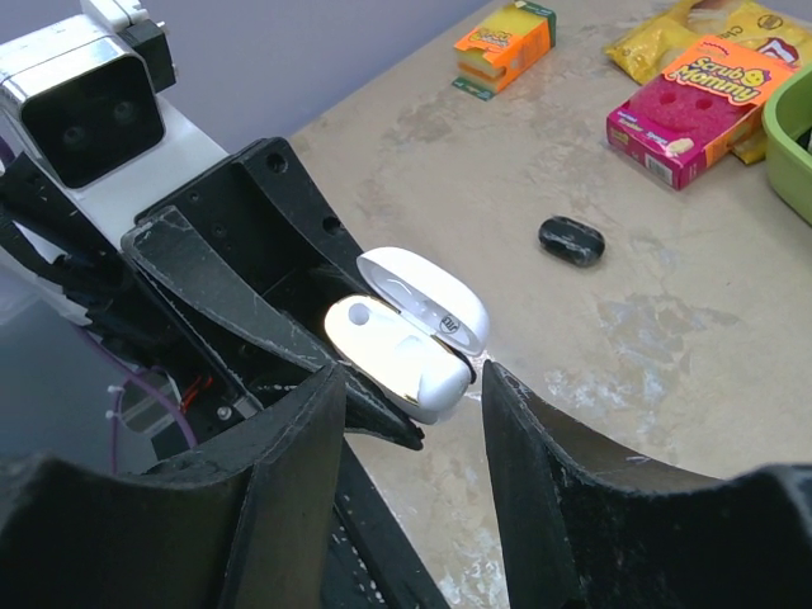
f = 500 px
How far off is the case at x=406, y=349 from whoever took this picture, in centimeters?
16.2 centimeters
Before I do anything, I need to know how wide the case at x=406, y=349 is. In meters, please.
0.049 meters
